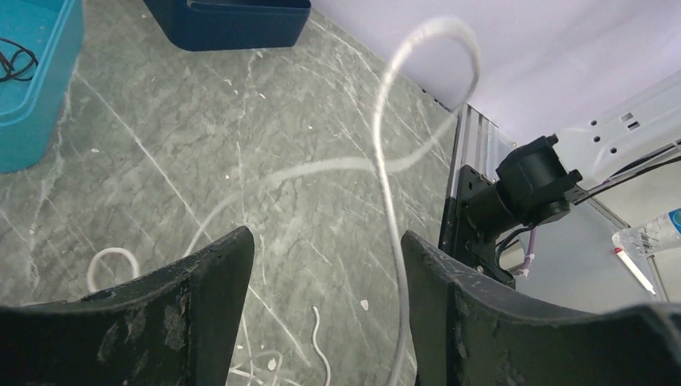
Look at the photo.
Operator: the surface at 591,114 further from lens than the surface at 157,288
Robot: Yes.
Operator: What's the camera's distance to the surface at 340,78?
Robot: About 515 millimetres.
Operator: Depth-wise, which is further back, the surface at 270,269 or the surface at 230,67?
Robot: The surface at 230,67.
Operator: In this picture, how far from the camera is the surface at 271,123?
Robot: About 398 millimetres.
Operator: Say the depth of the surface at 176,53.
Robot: About 381 millimetres.
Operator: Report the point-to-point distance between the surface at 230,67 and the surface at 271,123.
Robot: About 88 millimetres.
